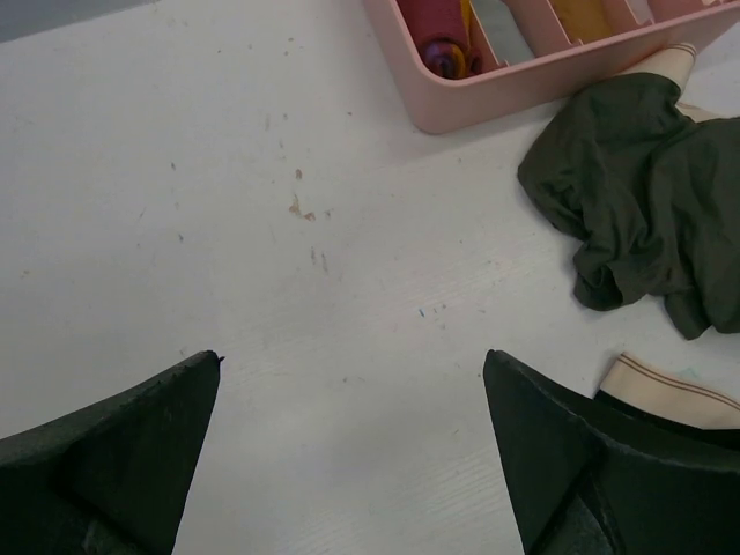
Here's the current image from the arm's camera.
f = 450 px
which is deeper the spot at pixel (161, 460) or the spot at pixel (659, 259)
The spot at pixel (659, 259)
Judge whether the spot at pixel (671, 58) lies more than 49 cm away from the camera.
No
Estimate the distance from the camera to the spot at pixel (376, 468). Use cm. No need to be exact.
33 cm
